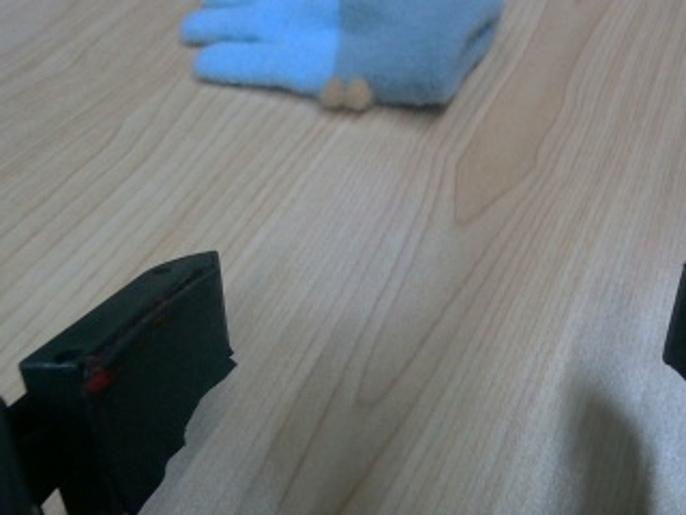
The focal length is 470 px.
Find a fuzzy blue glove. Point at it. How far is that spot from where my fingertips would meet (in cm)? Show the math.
Where the fingertips would meet: pixel (442, 288), depth ≈ 11.4 cm
Fuzzy blue glove: pixel (356, 52), depth ≈ 16.3 cm
Forward = object depth − fingertip depth = 16.3 − 11.4 = 4.9 cm
Right of the fingertips ≈ -2.6 cm
Down from the fingertips ≈ -8.0 cm
Total distance = √(forward² + right² + down²) = √(4.9² + (-2.6)² + (-8.0)²) = 9.7 cm
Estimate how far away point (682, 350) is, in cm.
8.6
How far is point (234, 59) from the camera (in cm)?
17.6
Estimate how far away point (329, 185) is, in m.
0.15
